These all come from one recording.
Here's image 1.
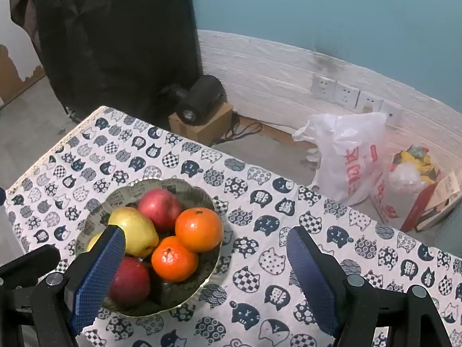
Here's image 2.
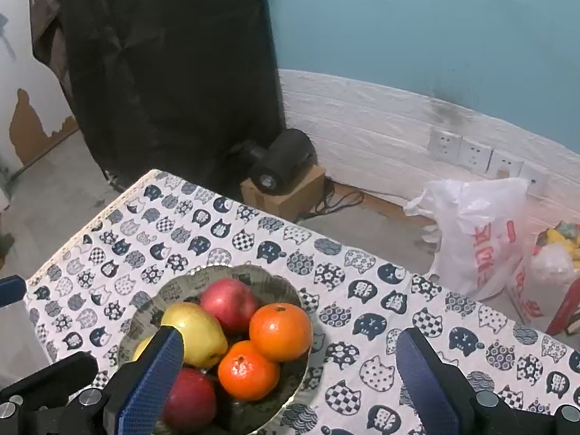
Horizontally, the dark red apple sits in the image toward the left.
